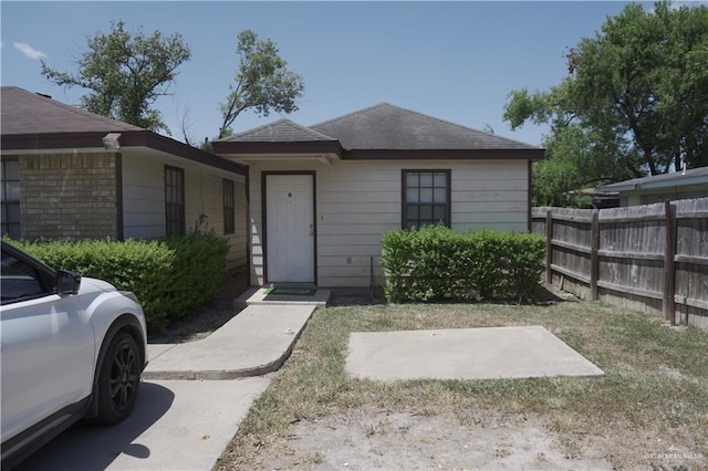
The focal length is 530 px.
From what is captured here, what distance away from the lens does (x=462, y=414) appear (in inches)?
169

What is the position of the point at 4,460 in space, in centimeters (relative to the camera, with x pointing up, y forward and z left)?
(-123, 288, 191)

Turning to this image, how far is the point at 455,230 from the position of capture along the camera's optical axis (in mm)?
10523

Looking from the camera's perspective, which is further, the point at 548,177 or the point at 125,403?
the point at 548,177

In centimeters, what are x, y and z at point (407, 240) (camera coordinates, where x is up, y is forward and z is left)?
(-9, 913, -93)

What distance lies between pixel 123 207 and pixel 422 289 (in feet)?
16.5

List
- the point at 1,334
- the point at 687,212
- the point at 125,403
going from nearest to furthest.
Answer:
the point at 1,334, the point at 125,403, the point at 687,212

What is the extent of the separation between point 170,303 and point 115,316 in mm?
3386

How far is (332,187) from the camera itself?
10555 mm

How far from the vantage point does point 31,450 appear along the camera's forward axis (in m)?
3.11

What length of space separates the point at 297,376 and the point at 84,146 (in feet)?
14.8

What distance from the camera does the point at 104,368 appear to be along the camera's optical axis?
3.90 m

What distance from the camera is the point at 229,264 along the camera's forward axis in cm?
1366

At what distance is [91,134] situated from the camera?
714 cm

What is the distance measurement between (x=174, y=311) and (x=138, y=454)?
4059 mm

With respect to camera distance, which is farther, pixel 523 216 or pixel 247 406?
pixel 523 216

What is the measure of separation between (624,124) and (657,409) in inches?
1009

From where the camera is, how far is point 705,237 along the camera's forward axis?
22.4 ft

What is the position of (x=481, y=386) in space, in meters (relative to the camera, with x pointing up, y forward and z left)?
(-1.40, 4.88, -1.19)

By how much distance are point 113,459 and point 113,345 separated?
86cm

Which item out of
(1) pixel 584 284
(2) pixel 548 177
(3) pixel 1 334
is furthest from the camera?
(2) pixel 548 177

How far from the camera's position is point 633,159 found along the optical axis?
27.2m

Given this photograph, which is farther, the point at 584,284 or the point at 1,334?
the point at 584,284
